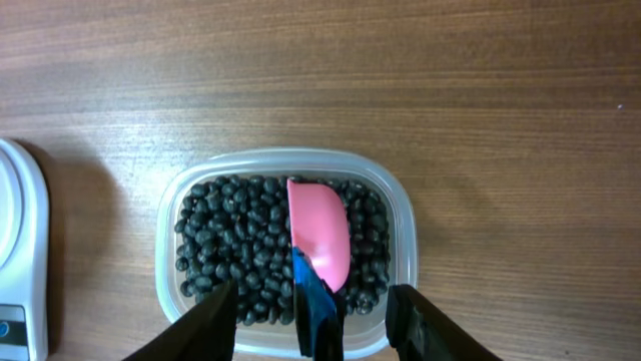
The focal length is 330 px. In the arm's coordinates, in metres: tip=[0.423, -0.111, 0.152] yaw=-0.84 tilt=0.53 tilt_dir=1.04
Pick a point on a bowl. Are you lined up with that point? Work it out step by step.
Bowl: pixel (263, 339)
Going straight down, the gripper lands at: (346, 251)
Offset right in the image ≈ -0.050 m
Offset up in the image ≈ -0.054 m
Image right, in the arm's axes = (cos(yaw), sin(yaw)) = (cos(-0.84), sin(-0.84)) = (0.667, -0.745)
Image up, in the arm's axes = (-sin(yaw), cos(yaw)) = (0.745, 0.667)
Move = offset right × image right + offset up × image up = -0.050 × (0.667, -0.745) + (-0.054) × (0.745, 0.667) = (-0.074, 0.001) m
Goal = tip + move = (0.423, -0.111) + (-0.074, 0.001) = (0.349, -0.110) m
Length of the move = √((-0.074)² + 0.001²) = 0.074 m
Lined up (within 0.02 m)? 0.074 ≥ 0.02, so no
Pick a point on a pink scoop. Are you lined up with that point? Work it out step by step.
Pink scoop: pixel (318, 229)
Going straight down, the gripper lands at: (346, 251)
Offset right in the image ≈ -0.015 m
Offset up in the image ≈ 0.013 m
Image right, in the arm's axes = (cos(yaw), sin(yaw)) = (cos(-0.84), sin(-0.84)) = (0.667, -0.745)
Image up, in the arm's axes = (-sin(yaw), cos(yaw)) = (0.745, 0.667)
Move = offset right × image right + offset up × image up = -0.015 × (0.667, -0.745) + 0.013 × (0.745, 0.667) = (0.000, 0.020) m
Goal = tip + move = (0.423, -0.111) + (0.000, 0.020) = (0.423, -0.091) m
Length of the move = √(0.000² + 0.020²) = 0.02000 m
Lined up (within 0.02 m)? 0.02000 ≥ 0.02, so no
